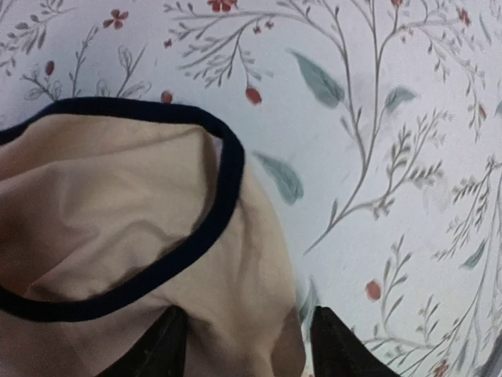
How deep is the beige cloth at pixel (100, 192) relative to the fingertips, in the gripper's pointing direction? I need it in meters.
Approximately 0.017 m
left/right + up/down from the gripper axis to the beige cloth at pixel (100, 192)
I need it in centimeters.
5.6 cm to the left, 4.6 cm up
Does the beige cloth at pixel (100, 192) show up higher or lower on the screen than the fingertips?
Higher
